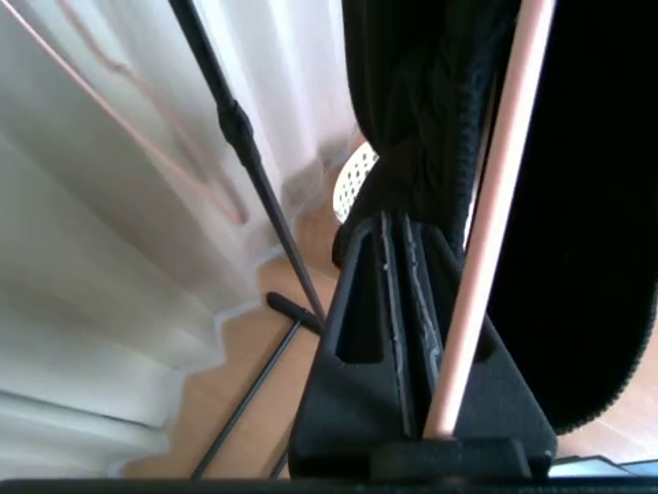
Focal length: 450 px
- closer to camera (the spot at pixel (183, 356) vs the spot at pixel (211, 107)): the spot at pixel (211, 107)
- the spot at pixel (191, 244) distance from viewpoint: 38.9 in
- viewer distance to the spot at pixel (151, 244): 36.9 in
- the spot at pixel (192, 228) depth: 37.1 in
